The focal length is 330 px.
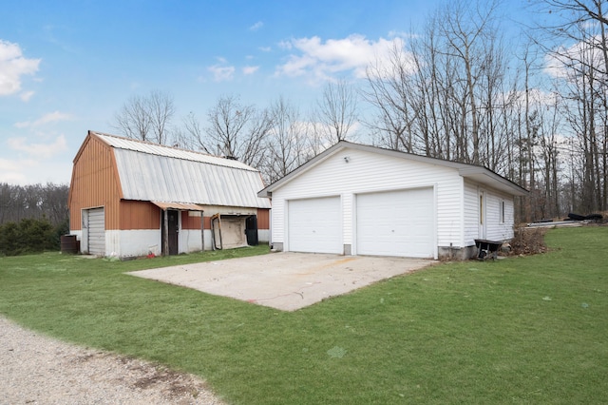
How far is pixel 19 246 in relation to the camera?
74.1 feet

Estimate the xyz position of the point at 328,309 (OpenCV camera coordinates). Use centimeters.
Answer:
(39, 170, 534)

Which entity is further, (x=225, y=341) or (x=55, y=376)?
(x=225, y=341)

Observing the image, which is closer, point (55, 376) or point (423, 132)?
point (55, 376)

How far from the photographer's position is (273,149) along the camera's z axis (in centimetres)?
3303

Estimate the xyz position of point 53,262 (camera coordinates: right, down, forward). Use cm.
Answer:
(-1013, 244, 1355)

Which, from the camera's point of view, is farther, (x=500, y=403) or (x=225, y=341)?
(x=225, y=341)

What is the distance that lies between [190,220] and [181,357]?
13.9 meters

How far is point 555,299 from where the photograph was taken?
554 centimetres

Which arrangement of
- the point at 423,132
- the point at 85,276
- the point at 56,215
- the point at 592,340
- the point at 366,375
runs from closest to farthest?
the point at 366,375, the point at 592,340, the point at 85,276, the point at 423,132, the point at 56,215

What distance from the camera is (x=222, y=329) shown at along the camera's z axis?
458 centimetres

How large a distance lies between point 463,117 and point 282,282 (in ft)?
66.4

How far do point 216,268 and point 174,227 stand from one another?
23.3 feet

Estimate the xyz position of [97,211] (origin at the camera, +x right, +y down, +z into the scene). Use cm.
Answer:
(-1020, 45, 1653)

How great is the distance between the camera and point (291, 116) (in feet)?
106

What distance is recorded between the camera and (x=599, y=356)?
11.2 feet

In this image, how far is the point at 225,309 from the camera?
558cm

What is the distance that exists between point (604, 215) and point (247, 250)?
21923 mm

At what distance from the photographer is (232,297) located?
6.47 meters

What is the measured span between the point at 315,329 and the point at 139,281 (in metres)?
5.92

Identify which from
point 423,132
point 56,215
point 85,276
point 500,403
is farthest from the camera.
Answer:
point 56,215

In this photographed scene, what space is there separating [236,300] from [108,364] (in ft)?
8.85

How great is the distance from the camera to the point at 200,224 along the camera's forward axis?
17.2 m
